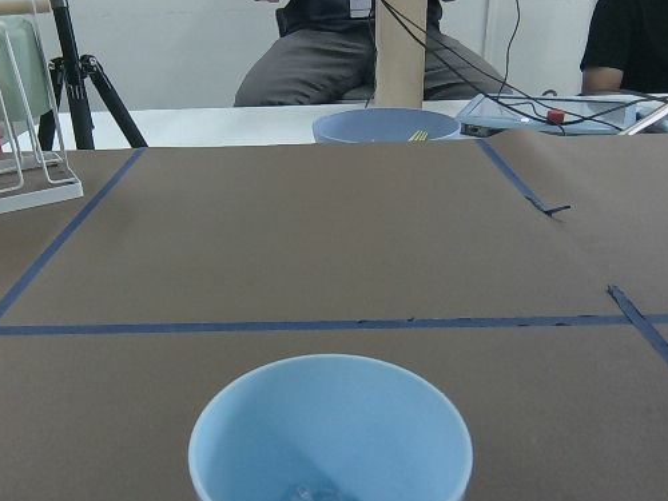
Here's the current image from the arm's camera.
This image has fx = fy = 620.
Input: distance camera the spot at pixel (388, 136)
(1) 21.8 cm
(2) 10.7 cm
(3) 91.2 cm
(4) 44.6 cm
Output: (3) 91.2 cm
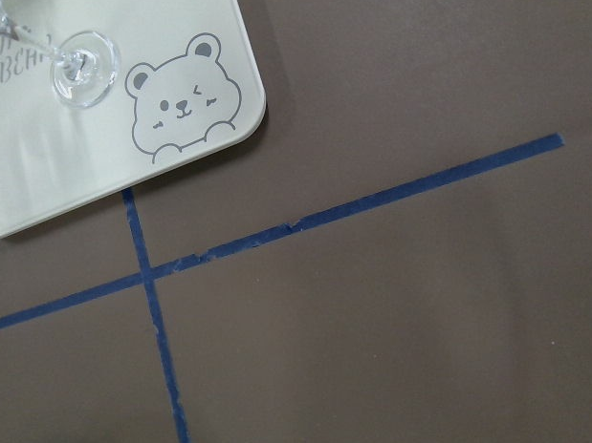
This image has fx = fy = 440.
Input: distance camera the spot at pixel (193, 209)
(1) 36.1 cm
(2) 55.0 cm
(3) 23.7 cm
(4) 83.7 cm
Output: (1) 36.1 cm
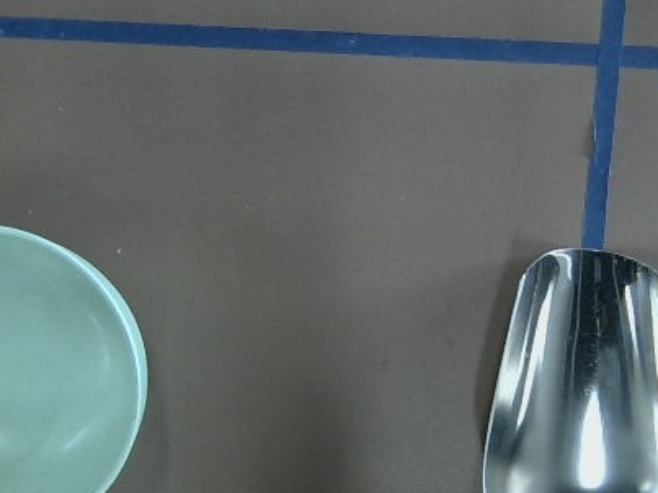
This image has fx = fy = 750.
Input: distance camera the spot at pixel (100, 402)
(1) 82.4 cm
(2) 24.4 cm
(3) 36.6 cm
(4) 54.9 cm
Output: (3) 36.6 cm
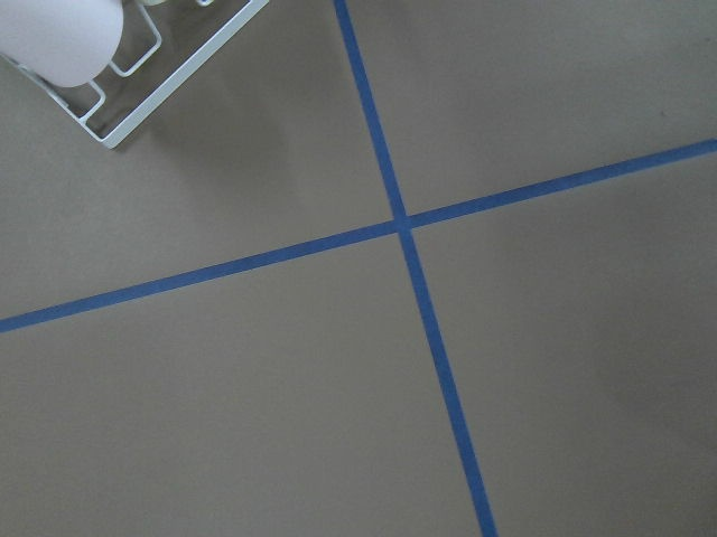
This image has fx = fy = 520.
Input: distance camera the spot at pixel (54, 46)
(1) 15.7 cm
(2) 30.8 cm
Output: (2) 30.8 cm
